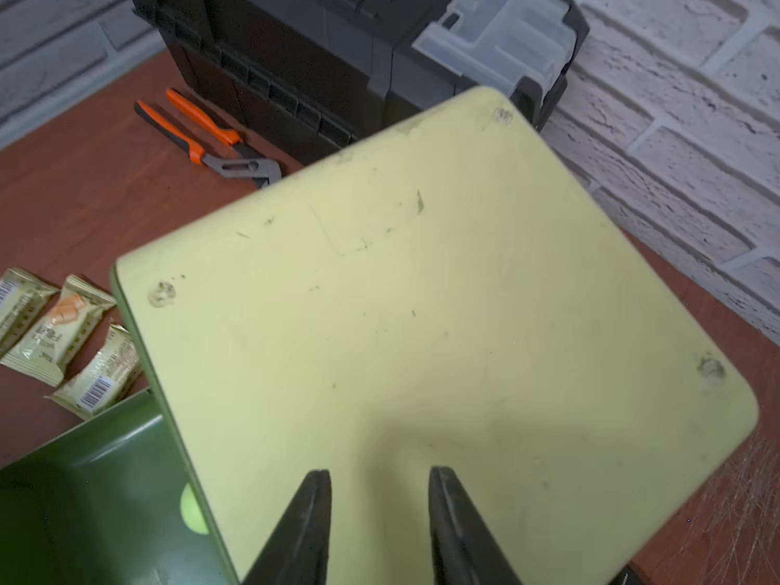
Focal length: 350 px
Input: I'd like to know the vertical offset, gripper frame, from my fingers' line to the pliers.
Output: For the arm to point straight at the pliers, its up/down shift in the gripper's own frame is 0.027 m up.
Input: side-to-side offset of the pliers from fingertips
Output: Taken left-right from the claw, the pliers is located 0.150 m left.
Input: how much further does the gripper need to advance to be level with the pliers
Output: Along where the gripper points, the separation between its tips and the pliers is 0.361 m.
